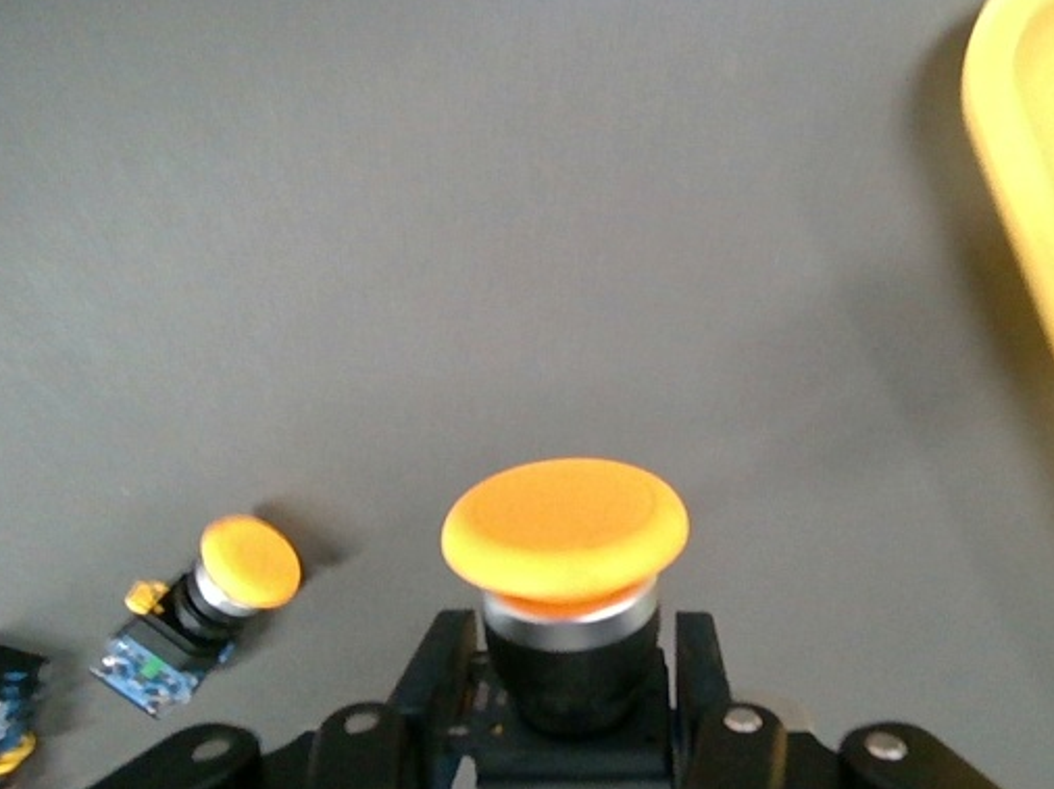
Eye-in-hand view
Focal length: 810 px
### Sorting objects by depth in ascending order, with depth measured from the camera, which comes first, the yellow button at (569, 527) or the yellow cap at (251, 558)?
The yellow button

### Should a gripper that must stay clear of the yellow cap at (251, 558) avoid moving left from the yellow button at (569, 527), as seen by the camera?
Yes

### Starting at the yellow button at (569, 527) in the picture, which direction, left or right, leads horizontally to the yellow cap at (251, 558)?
Left

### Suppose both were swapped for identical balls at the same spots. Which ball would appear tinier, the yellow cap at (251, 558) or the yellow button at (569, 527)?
The yellow cap

